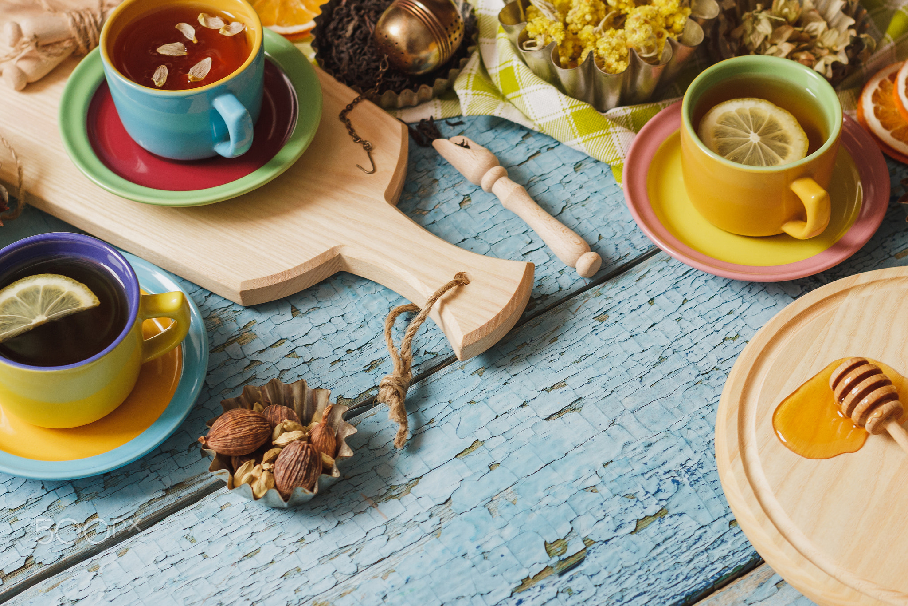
Prompt: The green saucer at (166, 168) is how far from the twine rope at (406, 359), in mm? No need to be exact.
Response: 178 mm

Prompt: Find the depth of the yellow cup with lemon slice at (761, 146). Report lengths in mm. No need to be exact.
Response: 553 mm

Prompt: What's the camera depth reading for the twine rope at (406, 359), in mm? No need to be exact.
Response: 564 mm

